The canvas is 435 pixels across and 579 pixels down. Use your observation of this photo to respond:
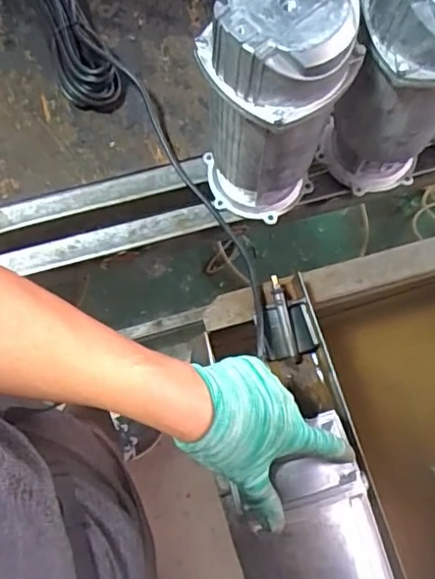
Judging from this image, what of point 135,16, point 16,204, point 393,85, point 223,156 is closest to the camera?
point 393,85

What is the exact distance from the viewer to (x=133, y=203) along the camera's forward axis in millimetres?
730

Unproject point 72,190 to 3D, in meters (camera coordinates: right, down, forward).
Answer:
(-0.185, -0.125, 0.725)

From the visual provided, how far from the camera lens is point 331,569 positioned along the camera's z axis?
48.7 centimetres

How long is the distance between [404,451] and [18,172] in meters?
0.67

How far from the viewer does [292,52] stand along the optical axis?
1.452ft

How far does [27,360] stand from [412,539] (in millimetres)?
658

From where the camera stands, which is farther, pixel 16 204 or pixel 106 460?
pixel 16 204

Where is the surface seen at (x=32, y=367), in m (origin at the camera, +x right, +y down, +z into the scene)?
(-0.131, 0.055, 0.402)

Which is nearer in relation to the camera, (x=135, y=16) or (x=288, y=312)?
(x=288, y=312)

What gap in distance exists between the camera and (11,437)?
0.41 m

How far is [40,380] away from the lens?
408mm

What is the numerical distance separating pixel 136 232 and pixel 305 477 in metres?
0.37

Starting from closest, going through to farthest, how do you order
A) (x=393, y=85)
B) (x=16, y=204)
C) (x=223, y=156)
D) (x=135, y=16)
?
1. (x=393, y=85)
2. (x=223, y=156)
3. (x=16, y=204)
4. (x=135, y=16)

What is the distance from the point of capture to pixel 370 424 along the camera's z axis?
840mm

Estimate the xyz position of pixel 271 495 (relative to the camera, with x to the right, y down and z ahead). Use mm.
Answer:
(46, 176, 484)

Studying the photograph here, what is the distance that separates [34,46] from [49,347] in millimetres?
559

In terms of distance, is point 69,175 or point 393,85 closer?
point 393,85

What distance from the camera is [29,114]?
2.526ft

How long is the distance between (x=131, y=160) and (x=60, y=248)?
0.15m

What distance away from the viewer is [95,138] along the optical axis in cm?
76.3

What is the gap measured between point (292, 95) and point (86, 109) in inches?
15.05

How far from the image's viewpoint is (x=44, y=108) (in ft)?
2.52
